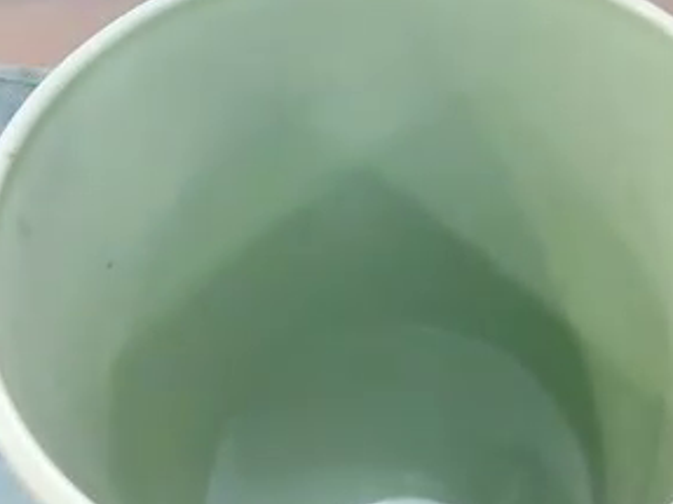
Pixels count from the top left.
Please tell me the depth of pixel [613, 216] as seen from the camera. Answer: 5.0 inches.
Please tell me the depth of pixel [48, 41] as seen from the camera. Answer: 18.5 inches.
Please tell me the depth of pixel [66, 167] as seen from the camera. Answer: 4.3 inches.
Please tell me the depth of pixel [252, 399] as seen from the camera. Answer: 6.4 inches.
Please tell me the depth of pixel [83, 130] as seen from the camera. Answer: 4.3 inches.
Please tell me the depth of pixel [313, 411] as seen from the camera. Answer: 6.8 inches.
